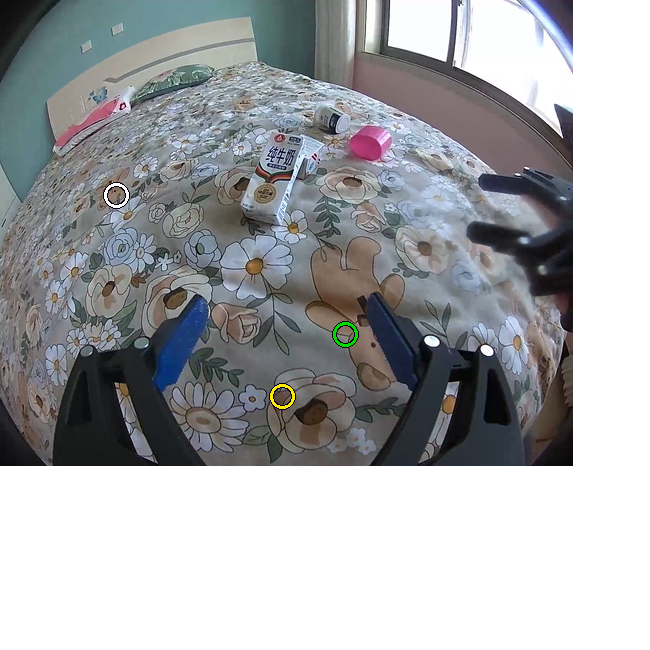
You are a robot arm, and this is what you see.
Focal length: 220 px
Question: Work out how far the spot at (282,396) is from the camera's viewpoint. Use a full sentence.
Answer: In this image, the depth of the spot at (282,396) is roughly 14.5 centimetres.

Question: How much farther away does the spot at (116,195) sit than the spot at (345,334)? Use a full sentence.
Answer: The spot at (116,195) sits deeper in the scene than the spot at (345,334), by 15.7 centimetres.

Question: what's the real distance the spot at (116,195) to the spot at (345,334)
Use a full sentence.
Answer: The distance from the spot at (116,195) to the spot at (345,334) is 46.3 centimetres.

